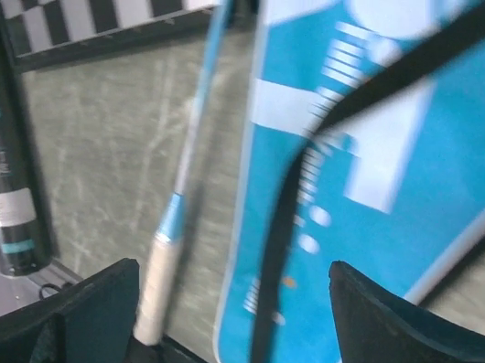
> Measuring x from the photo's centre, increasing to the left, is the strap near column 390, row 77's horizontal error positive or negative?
Negative.
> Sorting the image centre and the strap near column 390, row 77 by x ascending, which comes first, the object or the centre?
The centre.
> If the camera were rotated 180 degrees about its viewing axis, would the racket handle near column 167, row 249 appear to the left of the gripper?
No.
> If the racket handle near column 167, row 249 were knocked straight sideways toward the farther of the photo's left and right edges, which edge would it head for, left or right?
Right.
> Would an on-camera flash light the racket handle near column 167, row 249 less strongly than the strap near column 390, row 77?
Yes.
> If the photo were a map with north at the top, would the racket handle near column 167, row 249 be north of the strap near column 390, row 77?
No.
